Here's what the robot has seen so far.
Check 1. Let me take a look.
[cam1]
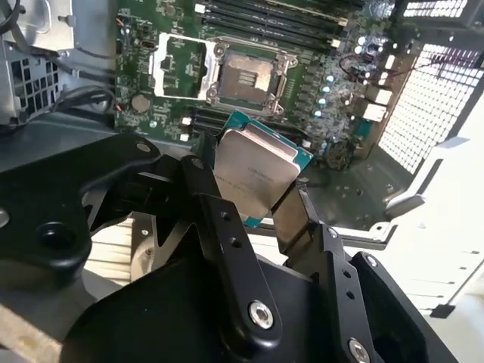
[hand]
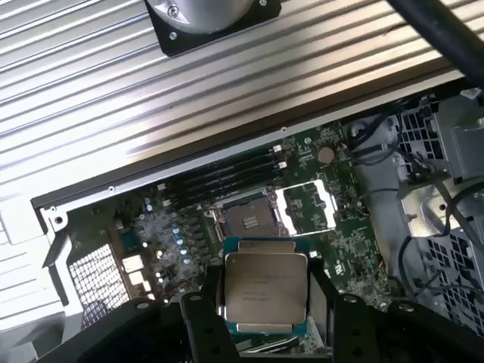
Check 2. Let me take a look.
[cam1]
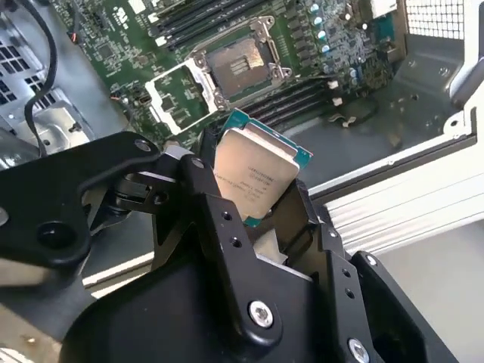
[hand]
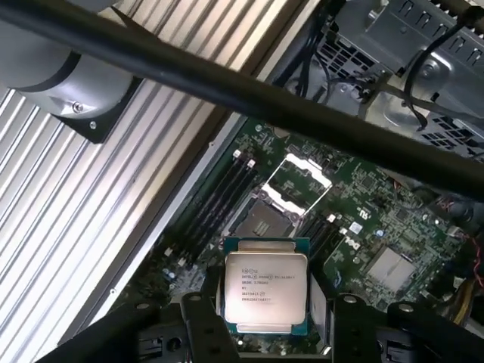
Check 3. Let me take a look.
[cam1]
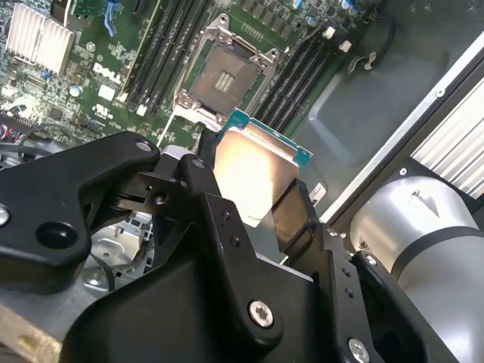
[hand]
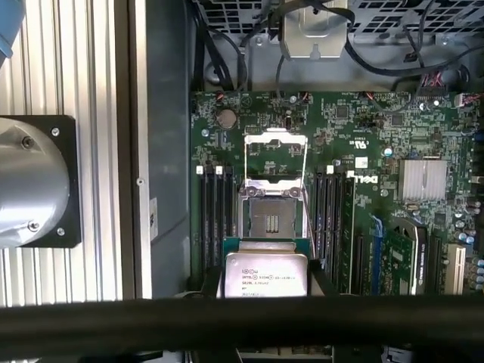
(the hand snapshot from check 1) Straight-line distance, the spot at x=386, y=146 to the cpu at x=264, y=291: 0.299 m.
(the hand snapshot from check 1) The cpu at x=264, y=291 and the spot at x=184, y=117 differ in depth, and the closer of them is the cpu at x=264, y=291.
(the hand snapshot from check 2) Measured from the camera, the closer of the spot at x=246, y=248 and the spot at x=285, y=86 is the spot at x=246, y=248.
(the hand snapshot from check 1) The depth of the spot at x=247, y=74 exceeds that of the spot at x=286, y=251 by 0.227 m.
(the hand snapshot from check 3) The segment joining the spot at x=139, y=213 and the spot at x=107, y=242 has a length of 0.216 m.
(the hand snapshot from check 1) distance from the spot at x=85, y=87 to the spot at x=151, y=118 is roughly 0.098 m
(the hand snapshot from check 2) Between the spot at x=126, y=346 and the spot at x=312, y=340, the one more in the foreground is the spot at x=126, y=346.
